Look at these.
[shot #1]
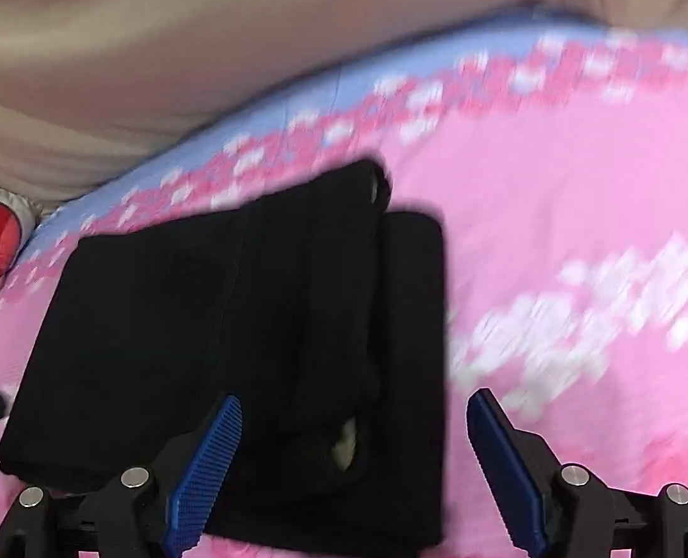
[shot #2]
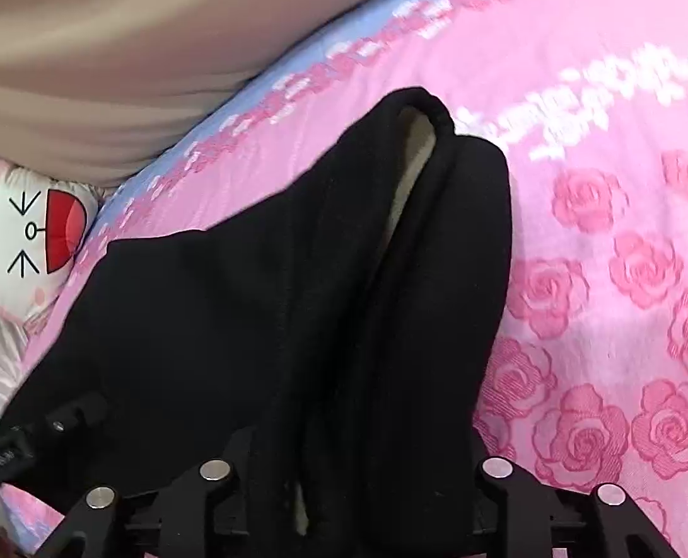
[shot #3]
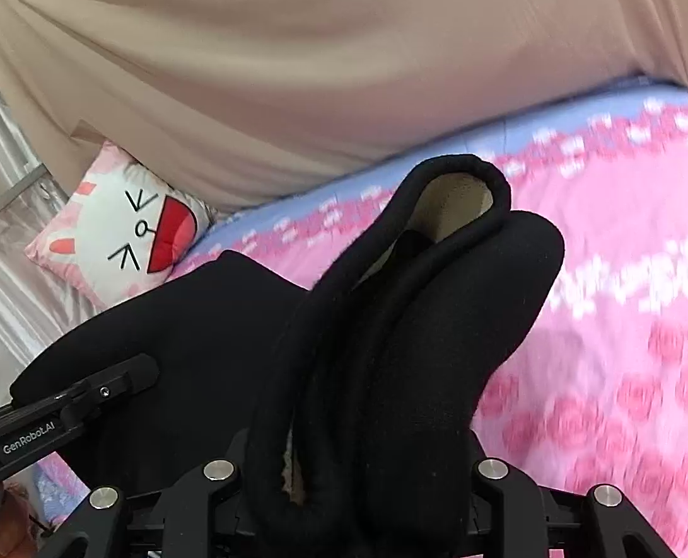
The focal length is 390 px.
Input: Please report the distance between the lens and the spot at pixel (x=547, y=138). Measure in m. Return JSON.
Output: {"estimate_m": 0.495}
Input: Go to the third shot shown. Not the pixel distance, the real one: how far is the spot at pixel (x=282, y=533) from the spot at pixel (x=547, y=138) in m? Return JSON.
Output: {"estimate_m": 0.594}
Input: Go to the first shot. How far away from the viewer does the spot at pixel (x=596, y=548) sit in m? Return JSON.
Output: {"estimate_m": 0.046}
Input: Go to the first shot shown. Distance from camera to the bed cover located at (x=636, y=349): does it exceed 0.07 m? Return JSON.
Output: {"estimate": true}
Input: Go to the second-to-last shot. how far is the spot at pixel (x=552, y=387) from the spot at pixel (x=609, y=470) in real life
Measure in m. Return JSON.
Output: {"estimate_m": 0.037}
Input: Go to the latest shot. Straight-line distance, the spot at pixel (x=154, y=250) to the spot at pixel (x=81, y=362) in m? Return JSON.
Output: {"estimate_m": 0.711}
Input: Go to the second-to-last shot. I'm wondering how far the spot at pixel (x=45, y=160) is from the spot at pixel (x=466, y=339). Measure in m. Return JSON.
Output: {"estimate_m": 0.907}
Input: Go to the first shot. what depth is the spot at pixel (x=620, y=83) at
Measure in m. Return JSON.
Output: {"estimate_m": 0.263}
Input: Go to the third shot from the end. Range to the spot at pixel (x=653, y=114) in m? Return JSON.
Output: {"estimate_m": 0.226}
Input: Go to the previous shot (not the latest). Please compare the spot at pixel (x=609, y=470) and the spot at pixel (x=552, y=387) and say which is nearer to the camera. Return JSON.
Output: {"estimate": "spot at pixel (x=609, y=470)"}
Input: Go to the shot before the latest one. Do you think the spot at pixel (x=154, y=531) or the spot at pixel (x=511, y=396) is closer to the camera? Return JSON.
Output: {"estimate": "spot at pixel (x=154, y=531)"}
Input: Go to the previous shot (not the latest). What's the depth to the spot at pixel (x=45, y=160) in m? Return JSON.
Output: {"estimate_m": 0.637}
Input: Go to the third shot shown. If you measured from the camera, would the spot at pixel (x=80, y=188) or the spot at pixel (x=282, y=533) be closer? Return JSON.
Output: {"estimate": "spot at pixel (x=282, y=533)"}
